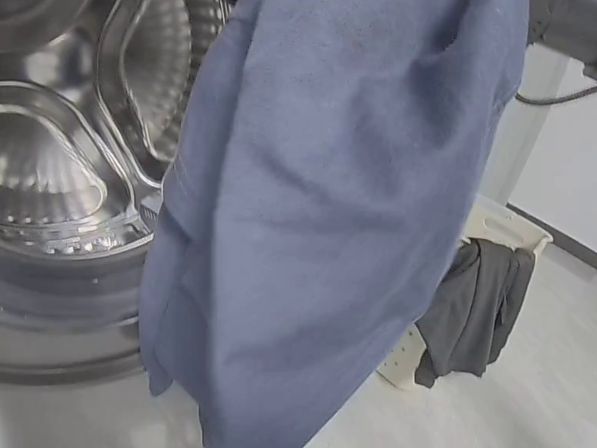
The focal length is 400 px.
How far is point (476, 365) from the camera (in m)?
0.653
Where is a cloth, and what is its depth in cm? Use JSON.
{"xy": [466, 326], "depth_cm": 61.1}
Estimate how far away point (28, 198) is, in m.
0.445
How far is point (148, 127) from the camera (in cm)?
54.3
